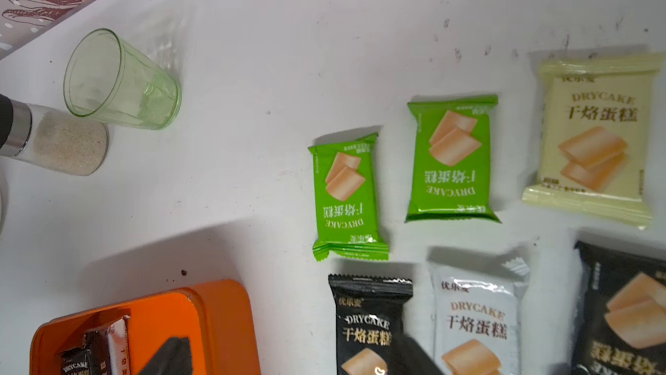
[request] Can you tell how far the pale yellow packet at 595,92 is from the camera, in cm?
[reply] Somewhere near 18.7 cm.
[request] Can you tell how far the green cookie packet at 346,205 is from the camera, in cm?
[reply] Somewhere near 23.6 cm.
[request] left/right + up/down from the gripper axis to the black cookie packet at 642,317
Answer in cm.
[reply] Move 17.4 cm right and 4.9 cm down.
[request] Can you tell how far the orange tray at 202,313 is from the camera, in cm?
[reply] Somewhere near 22.2 cm.
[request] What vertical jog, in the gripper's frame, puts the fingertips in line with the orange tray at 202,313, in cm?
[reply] It's 9.5 cm down.
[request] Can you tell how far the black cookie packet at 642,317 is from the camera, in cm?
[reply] Somewhere near 16.4 cm.
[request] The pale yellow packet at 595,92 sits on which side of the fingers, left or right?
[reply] Going by the photo, right.
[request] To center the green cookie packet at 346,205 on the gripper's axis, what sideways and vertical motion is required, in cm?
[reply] Move 4.2 cm right and 4.3 cm down.
